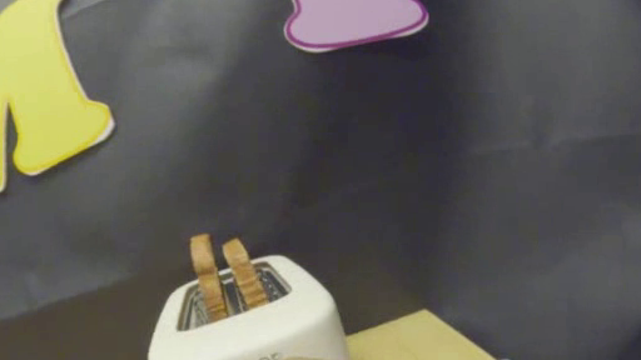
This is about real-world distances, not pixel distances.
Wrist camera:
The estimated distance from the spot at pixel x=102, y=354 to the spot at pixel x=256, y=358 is 35.4 centimeters.
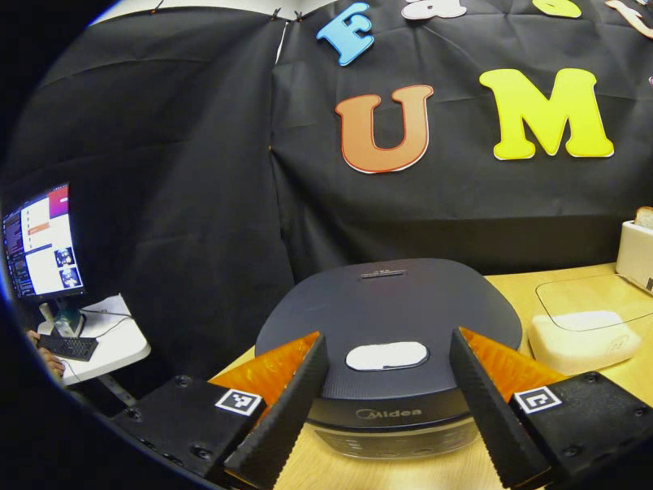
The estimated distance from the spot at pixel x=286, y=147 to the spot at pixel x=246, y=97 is 29.5 centimeters.
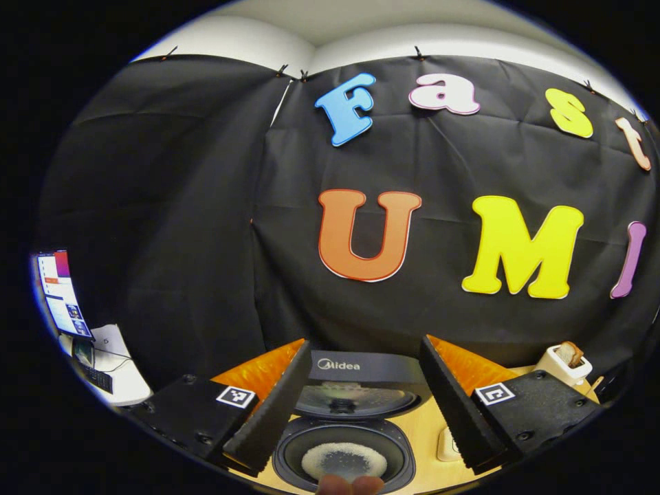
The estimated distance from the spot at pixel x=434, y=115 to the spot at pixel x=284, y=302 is 88.5 centimeters.
